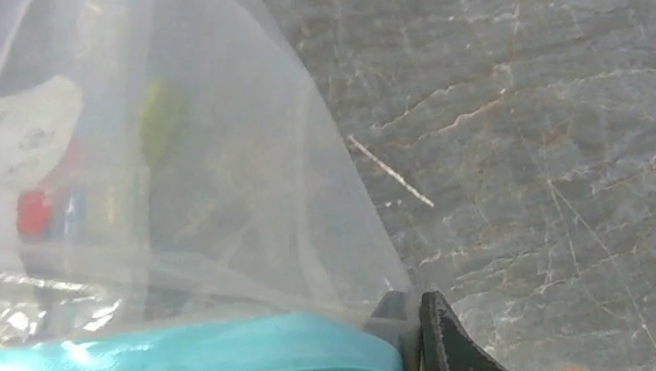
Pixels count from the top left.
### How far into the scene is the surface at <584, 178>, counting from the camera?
35.2 centimetres

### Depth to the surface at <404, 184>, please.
36.9 centimetres

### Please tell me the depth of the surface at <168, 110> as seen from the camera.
39.4 centimetres

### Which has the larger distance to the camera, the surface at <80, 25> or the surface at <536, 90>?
the surface at <80, 25>

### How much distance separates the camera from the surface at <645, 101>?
35.5 centimetres

